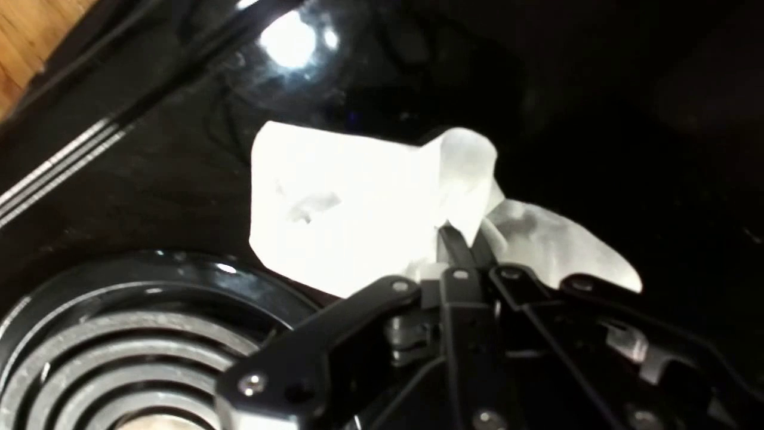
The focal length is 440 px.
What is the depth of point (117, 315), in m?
0.174
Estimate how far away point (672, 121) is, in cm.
16.1
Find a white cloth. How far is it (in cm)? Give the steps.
Pixel: (356, 196)
Edge pixels: (252, 207), (567, 218)
Size in the image = √((567 - 252)² + (218 - 207)²) = 315 px
Real size ≈ 12.2 cm
Distance from the camera = focal length · real size / size in the image = 440 · 12.2 / 315 = 17.0 cm
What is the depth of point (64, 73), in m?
0.165
